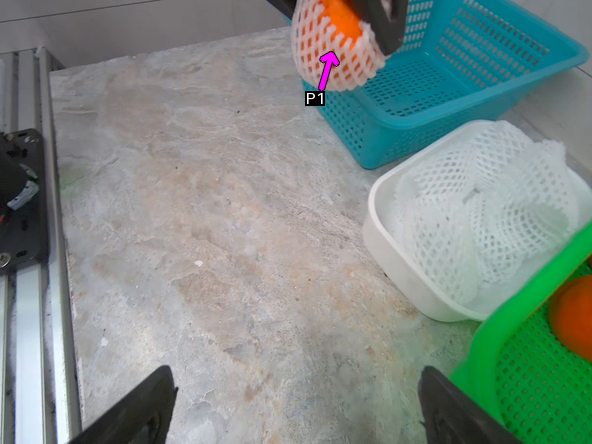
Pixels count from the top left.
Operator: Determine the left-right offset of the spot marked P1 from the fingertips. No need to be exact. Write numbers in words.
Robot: Twenty-six millimetres to the right.
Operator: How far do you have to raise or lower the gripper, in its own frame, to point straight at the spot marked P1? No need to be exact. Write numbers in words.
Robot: One hundred sixteen millimetres up.
